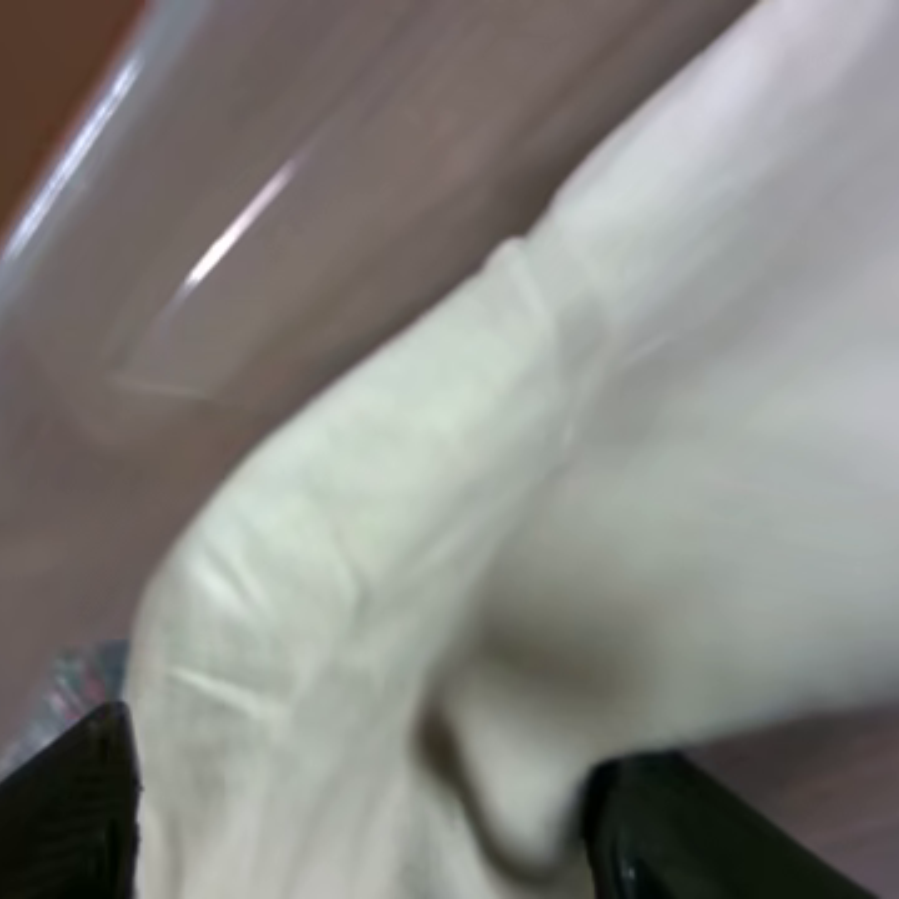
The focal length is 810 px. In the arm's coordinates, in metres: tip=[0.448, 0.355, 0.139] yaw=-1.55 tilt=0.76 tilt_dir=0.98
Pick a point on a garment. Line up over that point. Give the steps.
Garment: pixel (742, 478)
Going straight down, the gripper lands at: (680, 594)
Error right in the picture ~ 0.011 m
Error up in the picture ~ 0.026 m
Picture right, in the arm's axes = (cos(yaw), sin(yaw)) = (cos(-1.55), sin(-1.55)) = (0.021, -1.000)
Picture up, in the arm's axes = (-sin(yaw), cos(yaw)) = (1.000, 0.021)
Move = error right * picture right + error up * picture up = 0.011 * (0.021, -1.000) + 0.026 * (1.000, 0.021) = (0.026, -0.010) m
Target = tip + move = (0.448, 0.355) + (0.026, -0.010) = (0.474, 0.345) m
Length of the move = sqrt(0.026**2 + (-0.010)**2) = 0.028 m
Lined up already (within 0.02 m)? 0.028 >= 0.02, so no
